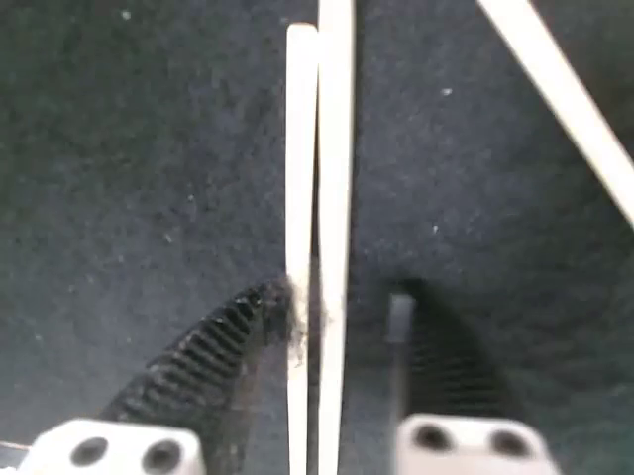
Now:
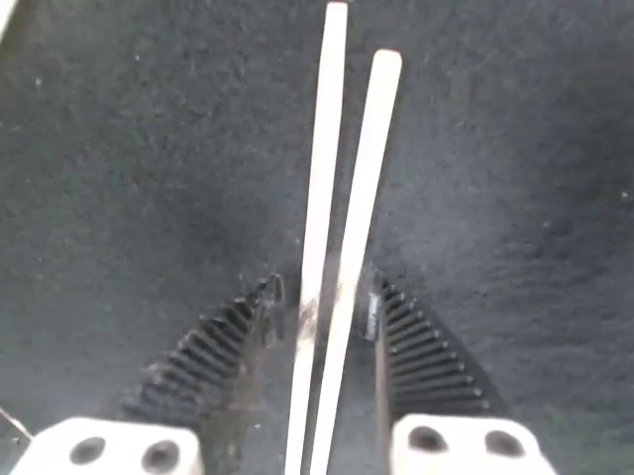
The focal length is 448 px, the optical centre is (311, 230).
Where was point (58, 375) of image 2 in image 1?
out of view
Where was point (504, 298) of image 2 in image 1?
[356, 330]
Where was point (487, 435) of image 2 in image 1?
on the gripper
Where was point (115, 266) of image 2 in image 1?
out of view
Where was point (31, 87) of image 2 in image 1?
out of view
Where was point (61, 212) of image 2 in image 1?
out of view
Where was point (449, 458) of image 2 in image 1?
on the gripper
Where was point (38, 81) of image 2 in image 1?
out of view
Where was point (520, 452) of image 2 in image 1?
on the gripper
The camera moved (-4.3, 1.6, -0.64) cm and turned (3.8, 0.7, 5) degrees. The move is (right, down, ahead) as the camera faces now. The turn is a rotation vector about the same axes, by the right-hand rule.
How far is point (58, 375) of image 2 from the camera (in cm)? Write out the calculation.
Same point in image 1: out of view, so can't triangulate
Depth by eye ≈ 16.3 cm
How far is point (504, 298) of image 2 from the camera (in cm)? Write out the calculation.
Same point in image 1: (356, 330)
Lens distortion: small
With the camera's turn undone = (356, 330) rotated by (-3.8, -0.7, -5) degrees = (361, 357)
Disparity in x = 361 - 504 = -143 px
Pixels from centre = 361 - 311 = 50 px
Depth = (focal length · move right - pixels from centre · move ahead) / disparity = (448 · (-4.3) - 50 · (-0.64)) / (-143) = (-1926.4 - (-32)) / (-143) = -1894.4 / (-143) = 13.2 cm
